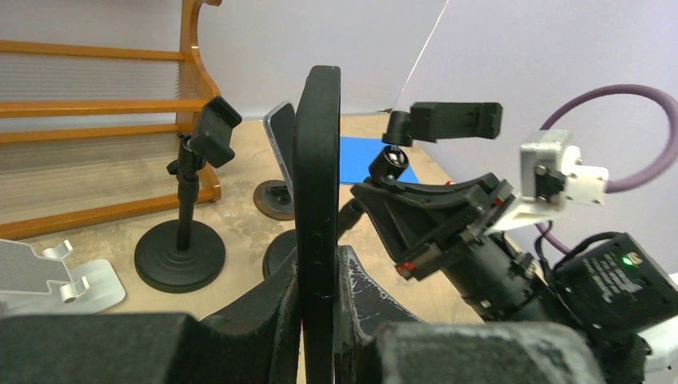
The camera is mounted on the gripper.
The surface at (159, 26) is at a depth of 20.1 in.
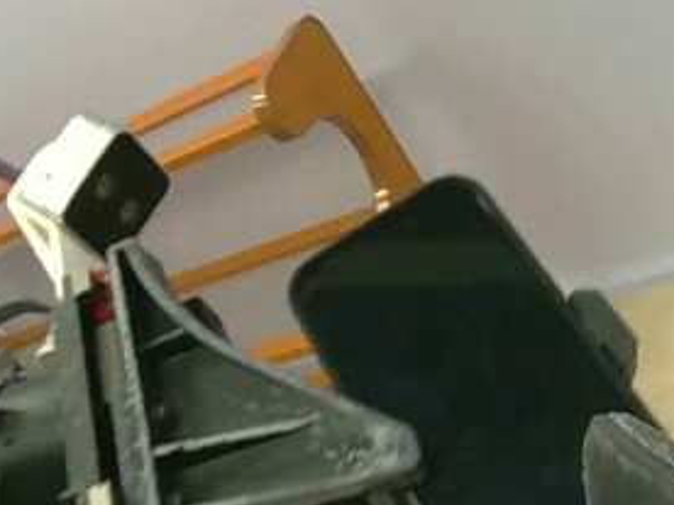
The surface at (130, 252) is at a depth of 13.5 in.
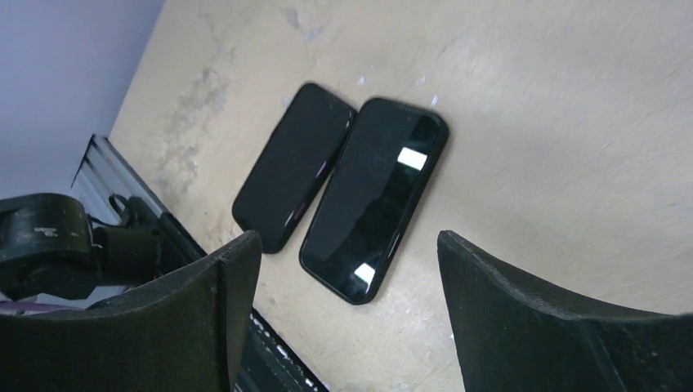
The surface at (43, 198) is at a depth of 12.4 in.
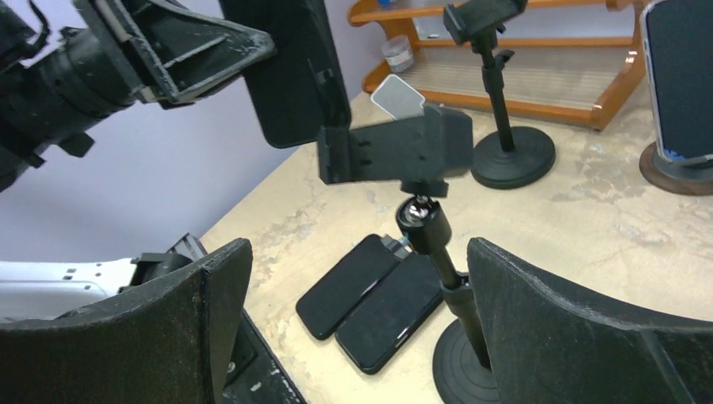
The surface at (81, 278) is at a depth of 16.4 in.
